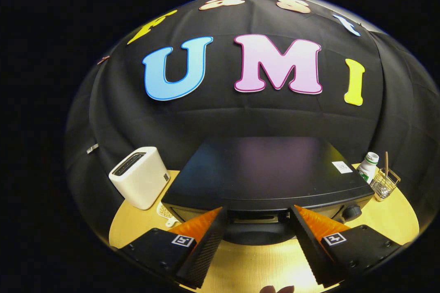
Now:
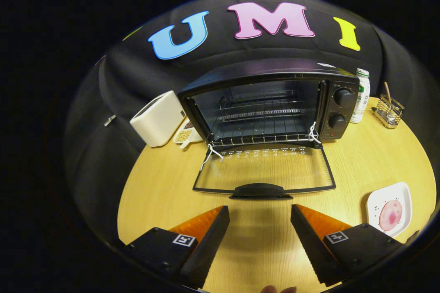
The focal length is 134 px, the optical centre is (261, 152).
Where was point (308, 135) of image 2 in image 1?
hidden
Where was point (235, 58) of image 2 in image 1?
[230, 117]
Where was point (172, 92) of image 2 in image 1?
[155, 150]
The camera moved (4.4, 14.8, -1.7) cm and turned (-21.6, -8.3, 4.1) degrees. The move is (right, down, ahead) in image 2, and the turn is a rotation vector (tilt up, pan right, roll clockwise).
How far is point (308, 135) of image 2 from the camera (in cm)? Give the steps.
In image 1: hidden, so can't triangulate
Estimated depth ≈ 25.6 cm
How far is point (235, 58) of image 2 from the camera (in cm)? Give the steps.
In image 1: (230, 117)
Lens distortion: too large to triangulate
Estimated depth ≈ 45.8 cm
